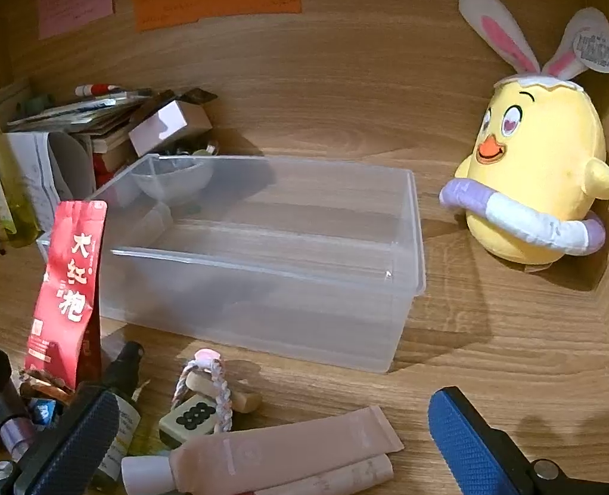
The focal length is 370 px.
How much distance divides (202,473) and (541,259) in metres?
0.301

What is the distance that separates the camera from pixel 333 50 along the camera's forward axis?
36.2 centimetres

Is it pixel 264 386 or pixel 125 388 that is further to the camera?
pixel 264 386

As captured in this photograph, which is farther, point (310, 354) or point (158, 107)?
point (158, 107)

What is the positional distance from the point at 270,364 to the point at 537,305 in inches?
9.06

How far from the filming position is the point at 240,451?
15.7 cm

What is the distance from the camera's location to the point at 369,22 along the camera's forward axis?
337 mm

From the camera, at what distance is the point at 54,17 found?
362mm

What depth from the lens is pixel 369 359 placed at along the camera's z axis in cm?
21.5

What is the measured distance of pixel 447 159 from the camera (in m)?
0.403

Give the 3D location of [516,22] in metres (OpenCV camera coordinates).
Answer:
(0.214, -0.228, 0.272)

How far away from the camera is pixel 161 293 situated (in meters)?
0.222

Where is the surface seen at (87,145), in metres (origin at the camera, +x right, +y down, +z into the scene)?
(-0.238, -0.121, 0.350)

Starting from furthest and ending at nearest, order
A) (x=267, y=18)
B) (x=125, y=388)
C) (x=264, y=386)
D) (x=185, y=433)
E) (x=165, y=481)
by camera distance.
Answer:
1. (x=267, y=18)
2. (x=264, y=386)
3. (x=125, y=388)
4. (x=185, y=433)
5. (x=165, y=481)

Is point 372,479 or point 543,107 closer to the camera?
point 372,479

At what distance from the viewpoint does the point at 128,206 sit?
316 millimetres

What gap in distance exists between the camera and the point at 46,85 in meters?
0.422

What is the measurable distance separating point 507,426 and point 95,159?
17.88 inches

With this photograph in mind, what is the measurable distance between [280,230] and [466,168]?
22.0 cm

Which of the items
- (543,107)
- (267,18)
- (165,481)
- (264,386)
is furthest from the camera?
(267,18)

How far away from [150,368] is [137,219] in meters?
0.166

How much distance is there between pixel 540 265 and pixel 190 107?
0.400m

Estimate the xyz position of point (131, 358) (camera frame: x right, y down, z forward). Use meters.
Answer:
(-0.104, 0.065, 0.198)
